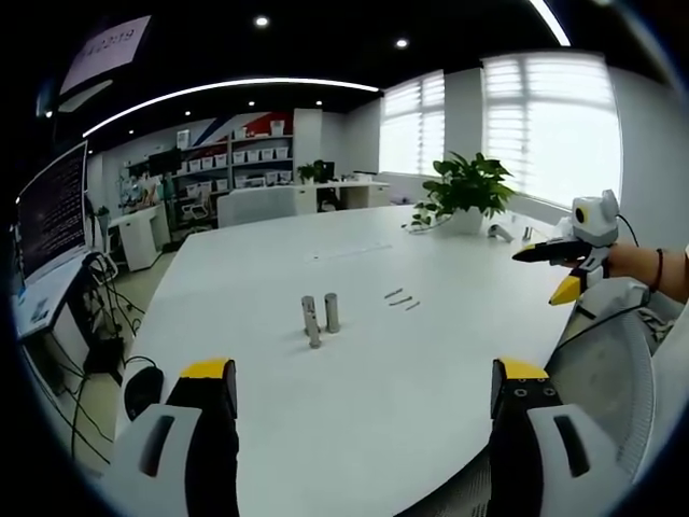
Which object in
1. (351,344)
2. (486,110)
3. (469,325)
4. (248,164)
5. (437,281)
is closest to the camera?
(351,344)

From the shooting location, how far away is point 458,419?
0.20 m

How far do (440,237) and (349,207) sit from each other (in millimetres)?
3290

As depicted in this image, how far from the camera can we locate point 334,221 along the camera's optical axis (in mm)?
1052

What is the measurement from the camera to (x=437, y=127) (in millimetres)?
2808

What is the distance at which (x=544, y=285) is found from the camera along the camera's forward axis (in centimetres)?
49.1

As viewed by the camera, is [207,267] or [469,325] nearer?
[469,325]

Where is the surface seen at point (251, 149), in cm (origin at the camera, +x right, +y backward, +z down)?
(-242.7, -422.5, -254.9)

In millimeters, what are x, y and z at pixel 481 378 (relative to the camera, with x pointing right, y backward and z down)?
(172, -259, 163)

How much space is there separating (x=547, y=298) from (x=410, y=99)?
396.4 centimetres

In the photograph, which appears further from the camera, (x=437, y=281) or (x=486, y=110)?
(x=486, y=110)

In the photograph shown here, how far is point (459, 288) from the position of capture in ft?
1.63

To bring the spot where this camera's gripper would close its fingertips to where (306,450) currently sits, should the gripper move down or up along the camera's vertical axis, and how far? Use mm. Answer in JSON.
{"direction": "down", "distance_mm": 138}

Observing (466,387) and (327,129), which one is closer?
(466,387)

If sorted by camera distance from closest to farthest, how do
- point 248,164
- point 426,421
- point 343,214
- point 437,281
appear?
point 426,421
point 437,281
point 343,214
point 248,164

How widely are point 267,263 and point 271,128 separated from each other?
509.8cm

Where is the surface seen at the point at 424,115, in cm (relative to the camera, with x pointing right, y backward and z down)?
(102.4, -295.5, -232.8)

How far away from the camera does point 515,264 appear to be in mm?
629

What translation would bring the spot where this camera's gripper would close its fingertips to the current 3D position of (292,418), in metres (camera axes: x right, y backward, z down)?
(-0.082, -0.095, 0.121)

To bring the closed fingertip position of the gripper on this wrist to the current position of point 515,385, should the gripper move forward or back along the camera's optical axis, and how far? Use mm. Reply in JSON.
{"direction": "back", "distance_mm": 46}

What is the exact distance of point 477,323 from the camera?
1.226 ft

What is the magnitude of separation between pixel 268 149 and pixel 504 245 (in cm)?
509.5

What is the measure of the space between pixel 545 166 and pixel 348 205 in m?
3.19

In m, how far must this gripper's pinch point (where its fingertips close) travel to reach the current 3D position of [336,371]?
0.20

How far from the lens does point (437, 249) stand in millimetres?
728

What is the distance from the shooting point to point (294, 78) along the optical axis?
277.1 cm

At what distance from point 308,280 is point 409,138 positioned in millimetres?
3690
